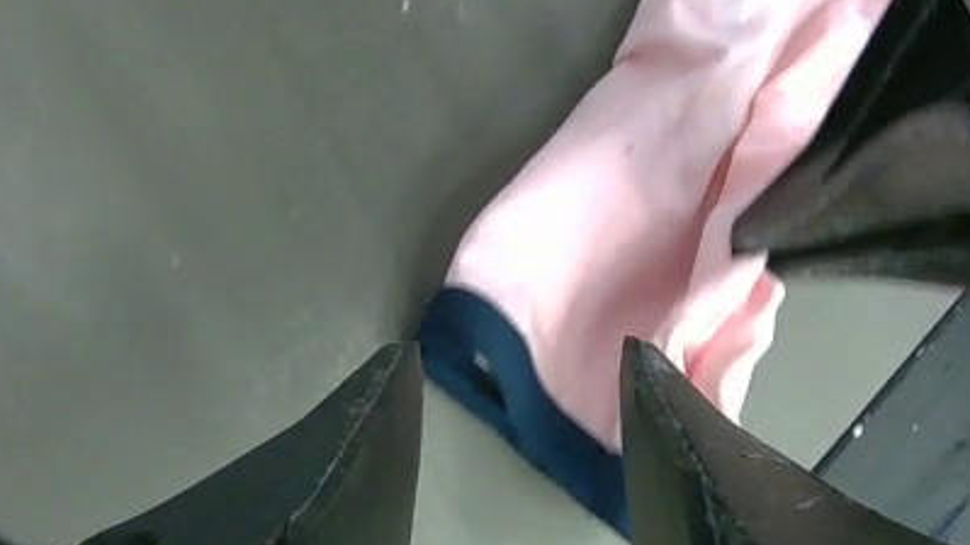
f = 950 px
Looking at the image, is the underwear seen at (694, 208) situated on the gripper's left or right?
right
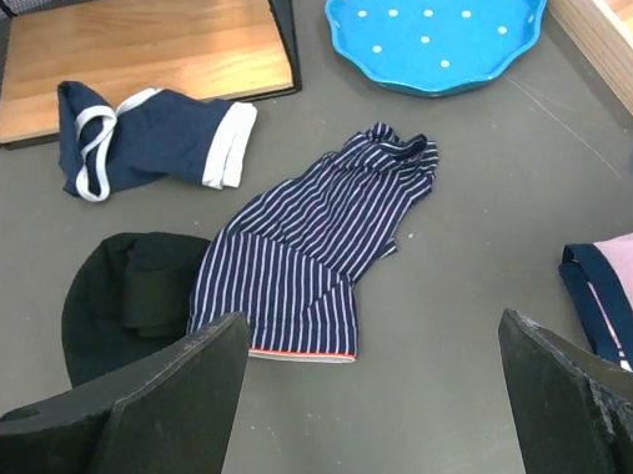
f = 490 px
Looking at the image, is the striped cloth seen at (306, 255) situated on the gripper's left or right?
left
